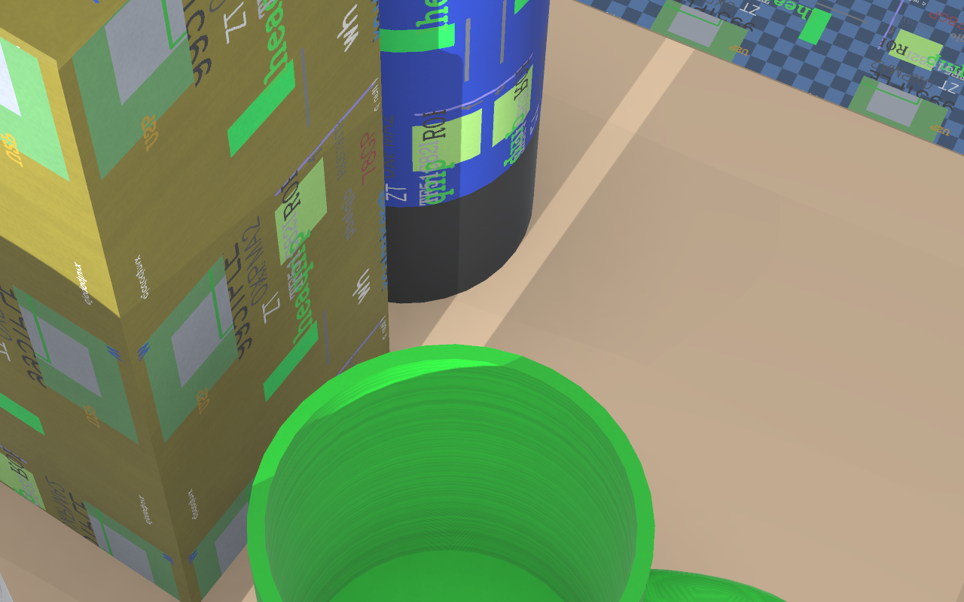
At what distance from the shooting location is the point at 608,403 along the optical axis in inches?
18.12

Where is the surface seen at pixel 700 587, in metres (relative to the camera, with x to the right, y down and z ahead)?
(0.038, 0.049, 0.355)

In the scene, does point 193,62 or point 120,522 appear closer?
point 193,62

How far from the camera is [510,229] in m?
0.468

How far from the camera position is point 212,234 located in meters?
0.343

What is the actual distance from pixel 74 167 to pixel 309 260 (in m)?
0.097

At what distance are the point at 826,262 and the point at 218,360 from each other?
16.8 centimetres

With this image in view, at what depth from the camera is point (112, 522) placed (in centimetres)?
41.9

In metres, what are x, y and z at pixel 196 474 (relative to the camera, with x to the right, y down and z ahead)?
(-0.054, 0.033, 0.393)

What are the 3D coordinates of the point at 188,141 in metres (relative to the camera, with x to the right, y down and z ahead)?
(-0.045, -0.024, 0.317)

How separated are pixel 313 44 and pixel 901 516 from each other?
183 mm

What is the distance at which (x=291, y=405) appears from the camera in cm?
42.0

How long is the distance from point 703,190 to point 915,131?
1202 millimetres

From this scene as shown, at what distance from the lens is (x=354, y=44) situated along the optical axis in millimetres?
354

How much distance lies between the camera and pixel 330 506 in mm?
395

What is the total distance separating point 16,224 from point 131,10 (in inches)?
2.24

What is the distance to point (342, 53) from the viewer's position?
351mm

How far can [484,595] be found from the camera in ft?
1.417

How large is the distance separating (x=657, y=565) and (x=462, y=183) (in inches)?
3.59

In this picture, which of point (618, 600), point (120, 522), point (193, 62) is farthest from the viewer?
point (120, 522)

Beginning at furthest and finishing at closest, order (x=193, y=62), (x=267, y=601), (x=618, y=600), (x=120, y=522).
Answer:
(x=120, y=522), (x=618, y=600), (x=267, y=601), (x=193, y=62)

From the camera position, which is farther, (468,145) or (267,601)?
(468,145)

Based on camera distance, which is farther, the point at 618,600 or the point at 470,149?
the point at 470,149
